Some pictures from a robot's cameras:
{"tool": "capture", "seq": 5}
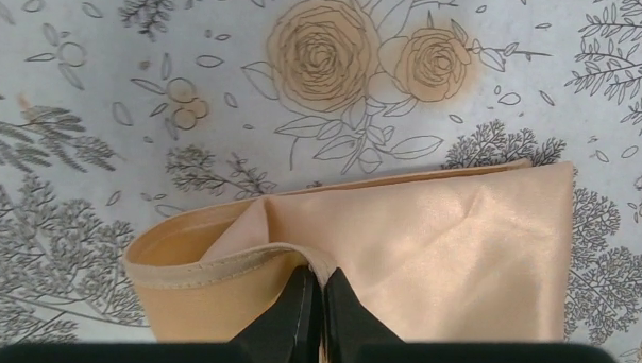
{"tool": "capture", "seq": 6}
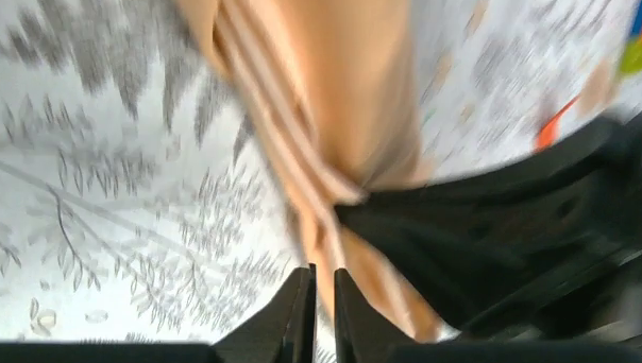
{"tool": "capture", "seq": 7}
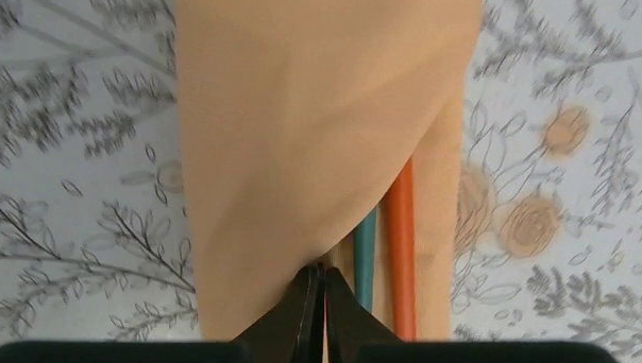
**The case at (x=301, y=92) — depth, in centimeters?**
Approx. 12.0 centimetres

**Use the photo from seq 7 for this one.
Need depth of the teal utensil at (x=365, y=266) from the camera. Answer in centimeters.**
Approx. 13.9 centimetres

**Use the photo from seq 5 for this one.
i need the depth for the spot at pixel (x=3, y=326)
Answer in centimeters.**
Approx. 18.0 centimetres

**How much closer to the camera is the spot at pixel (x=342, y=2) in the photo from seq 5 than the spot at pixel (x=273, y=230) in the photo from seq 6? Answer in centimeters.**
4.8 centimetres

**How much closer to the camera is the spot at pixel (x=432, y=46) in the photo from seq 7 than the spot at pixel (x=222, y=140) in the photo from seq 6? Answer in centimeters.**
4.8 centimetres

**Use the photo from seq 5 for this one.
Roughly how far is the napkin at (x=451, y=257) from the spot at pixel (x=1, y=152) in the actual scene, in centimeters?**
Approx. 17.2 centimetres

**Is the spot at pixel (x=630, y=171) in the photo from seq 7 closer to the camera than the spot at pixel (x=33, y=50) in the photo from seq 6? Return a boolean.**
False

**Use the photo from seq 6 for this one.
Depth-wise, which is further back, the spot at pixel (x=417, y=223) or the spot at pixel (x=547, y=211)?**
The spot at pixel (x=417, y=223)

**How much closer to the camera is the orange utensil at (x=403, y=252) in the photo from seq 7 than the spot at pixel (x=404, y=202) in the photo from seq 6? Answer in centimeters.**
4.5 centimetres

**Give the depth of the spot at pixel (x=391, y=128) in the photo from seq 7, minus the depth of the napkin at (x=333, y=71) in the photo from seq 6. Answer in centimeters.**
-4.2 centimetres

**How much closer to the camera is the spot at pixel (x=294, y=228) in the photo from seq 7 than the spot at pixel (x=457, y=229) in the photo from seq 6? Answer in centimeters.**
3.3 centimetres

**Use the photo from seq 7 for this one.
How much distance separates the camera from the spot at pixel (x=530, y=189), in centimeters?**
Approx. 17.6 centimetres

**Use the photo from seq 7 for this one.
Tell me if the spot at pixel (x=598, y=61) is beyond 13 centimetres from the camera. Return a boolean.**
True

